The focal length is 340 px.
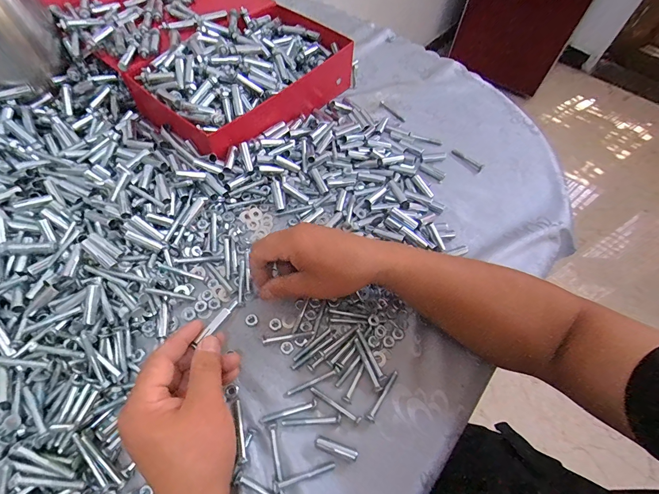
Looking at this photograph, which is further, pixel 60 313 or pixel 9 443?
pixel 60 313

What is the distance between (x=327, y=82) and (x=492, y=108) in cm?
28.8

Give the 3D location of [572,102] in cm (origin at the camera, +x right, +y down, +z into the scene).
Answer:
(139.6, -83.0, 193.4)

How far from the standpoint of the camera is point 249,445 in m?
0.312

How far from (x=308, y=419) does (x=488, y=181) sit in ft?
1.350

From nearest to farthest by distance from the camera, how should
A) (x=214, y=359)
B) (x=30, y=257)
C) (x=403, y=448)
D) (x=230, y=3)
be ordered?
(x=214, y=359) < (x=403, y=448) < (x=30, y=257) < (x=230, y=3)

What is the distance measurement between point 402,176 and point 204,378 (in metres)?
0.365

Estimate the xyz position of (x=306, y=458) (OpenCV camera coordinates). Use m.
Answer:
(-0.021, 0.195, 0.310)

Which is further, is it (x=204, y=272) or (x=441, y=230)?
(x=441, y=230)

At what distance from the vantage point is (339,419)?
322 millimetres

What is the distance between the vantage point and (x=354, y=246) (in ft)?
1.077

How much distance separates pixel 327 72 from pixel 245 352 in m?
0.446

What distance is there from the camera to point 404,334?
374mm

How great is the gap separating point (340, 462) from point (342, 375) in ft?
0.248

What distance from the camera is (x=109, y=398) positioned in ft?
1.037

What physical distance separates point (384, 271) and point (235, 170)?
25.4 centimetres

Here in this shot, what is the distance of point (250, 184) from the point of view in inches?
17.74

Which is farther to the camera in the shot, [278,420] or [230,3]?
[230,3]

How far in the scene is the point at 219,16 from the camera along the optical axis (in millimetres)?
531

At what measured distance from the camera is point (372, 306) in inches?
15.04

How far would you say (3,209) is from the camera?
1.293ft

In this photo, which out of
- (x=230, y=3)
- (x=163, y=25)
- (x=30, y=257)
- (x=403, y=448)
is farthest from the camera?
(x=230, y=3)

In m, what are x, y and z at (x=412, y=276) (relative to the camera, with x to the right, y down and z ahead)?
(0.081, 0.029, 0.327)
